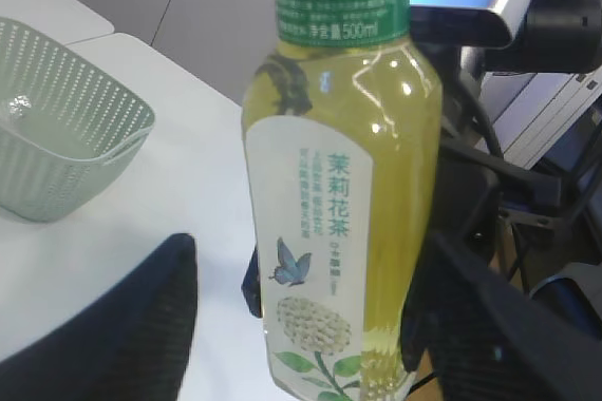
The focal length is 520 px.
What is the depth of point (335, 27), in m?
0.164
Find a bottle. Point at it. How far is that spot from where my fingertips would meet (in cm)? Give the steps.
Where the fingertips would meet: pixel (311, 268), depth ≈ 12.0 cm
Bottle: pixel (333, 212), depth ≈ 17.5 cm
Forward = object depth - fingertip depth = 17.5 - 12.0 = 5.5 cm
Right of the fingertips ≈ 0.9 cm
Down from the fingertips ≈ -0.4 cm
Distance = √(forward² + right² + down²) = √(5.5² + 0.9² + (-0.4)²) = 5.6 cm
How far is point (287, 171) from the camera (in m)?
0.177
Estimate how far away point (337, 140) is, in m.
0.165
